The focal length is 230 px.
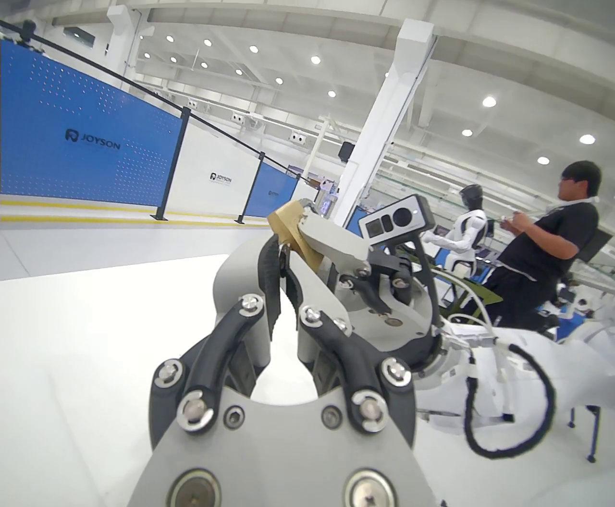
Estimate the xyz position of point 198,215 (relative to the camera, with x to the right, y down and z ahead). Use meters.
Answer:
(-1.230, -0.539, 3.051)

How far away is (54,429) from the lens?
0.644 feet

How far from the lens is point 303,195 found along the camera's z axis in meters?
5.103

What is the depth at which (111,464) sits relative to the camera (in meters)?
0.196

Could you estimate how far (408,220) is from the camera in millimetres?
215

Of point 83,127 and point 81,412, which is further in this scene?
point 83,127

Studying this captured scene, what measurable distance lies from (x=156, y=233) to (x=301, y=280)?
234.5cm

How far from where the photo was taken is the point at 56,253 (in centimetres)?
128.4

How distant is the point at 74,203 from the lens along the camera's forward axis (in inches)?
69.36

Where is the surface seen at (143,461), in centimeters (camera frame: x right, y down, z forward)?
(-14.6, 20.3, 21.0)

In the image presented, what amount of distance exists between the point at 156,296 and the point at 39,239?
1.567 meters

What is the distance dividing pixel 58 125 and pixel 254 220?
2.948m

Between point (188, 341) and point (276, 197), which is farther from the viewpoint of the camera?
point (276, 197)

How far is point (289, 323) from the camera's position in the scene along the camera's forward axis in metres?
0.547

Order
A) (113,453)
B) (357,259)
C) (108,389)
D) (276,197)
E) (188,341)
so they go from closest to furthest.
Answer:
(357,259)
(113,453)
(108,389)
(188,341)
(276,197)

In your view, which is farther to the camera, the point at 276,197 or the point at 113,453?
the point at 276,197

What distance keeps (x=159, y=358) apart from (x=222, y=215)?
10.827ft

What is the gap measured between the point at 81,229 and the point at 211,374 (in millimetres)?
2162

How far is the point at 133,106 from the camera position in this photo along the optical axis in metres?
1.787

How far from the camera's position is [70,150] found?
5.160 ft

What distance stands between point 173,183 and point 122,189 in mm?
545

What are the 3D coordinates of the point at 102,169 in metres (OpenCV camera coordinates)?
(-1.558, -0.715, 1.816)

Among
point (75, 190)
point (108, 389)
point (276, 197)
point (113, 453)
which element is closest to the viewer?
point (113, 453)
